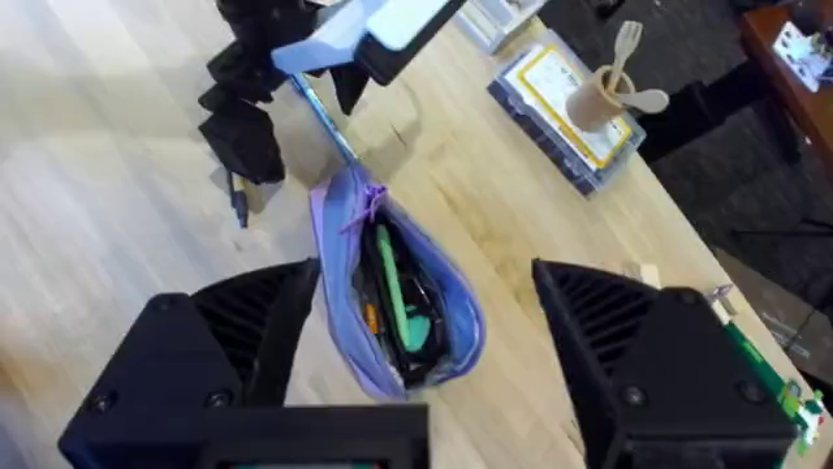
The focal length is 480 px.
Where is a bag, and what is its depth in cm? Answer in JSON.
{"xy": [354, 209], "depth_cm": 38.4}
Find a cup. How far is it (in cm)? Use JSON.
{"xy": [594, 106], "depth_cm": 56.7}
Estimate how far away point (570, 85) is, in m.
0.617
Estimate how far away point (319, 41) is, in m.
0.296
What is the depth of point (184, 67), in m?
0.466
